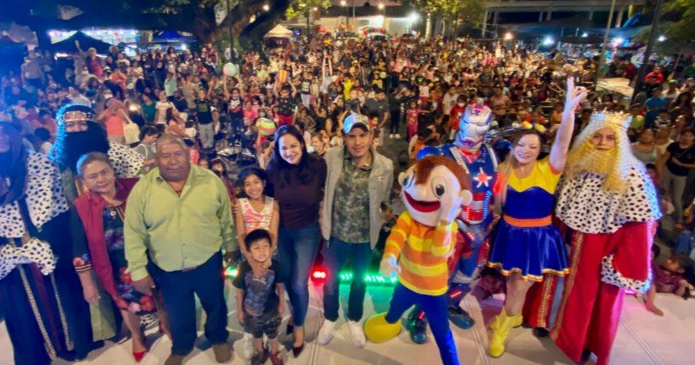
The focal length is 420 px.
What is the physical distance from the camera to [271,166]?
3049 millimetres

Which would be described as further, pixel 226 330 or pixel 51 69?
pixel 51 69

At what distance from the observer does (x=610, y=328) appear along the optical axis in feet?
10.4

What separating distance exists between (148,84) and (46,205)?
7595 mm

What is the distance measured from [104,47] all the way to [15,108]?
44.1ft

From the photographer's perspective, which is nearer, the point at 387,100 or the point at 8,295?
the point at 8,295

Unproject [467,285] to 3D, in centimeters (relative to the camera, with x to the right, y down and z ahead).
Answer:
(102, 87, 369)

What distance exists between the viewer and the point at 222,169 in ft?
15.0

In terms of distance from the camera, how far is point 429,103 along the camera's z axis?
9916 millimetres

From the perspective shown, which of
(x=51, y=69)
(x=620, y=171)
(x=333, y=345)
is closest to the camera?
(x=620, y=171)

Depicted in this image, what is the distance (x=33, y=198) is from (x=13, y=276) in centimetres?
59

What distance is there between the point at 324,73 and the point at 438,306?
1201cm

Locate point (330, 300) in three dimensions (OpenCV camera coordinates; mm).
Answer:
(-142, 946, 3454)

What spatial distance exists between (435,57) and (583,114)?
15240 millimetres

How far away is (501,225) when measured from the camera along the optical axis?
3288 millimetres

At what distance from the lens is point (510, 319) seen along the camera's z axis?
337cm

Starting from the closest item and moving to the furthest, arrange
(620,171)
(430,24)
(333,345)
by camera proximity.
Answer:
(620,171), (333,345), (430,24)

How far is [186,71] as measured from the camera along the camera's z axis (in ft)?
44.2

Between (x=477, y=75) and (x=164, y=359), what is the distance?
47.7 feet

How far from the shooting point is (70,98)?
329 inches

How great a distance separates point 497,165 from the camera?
3.26m

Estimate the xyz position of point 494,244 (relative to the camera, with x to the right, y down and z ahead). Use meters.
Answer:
(1.13, 0.47, 3.33)

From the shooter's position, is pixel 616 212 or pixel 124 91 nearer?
pixel 616 212
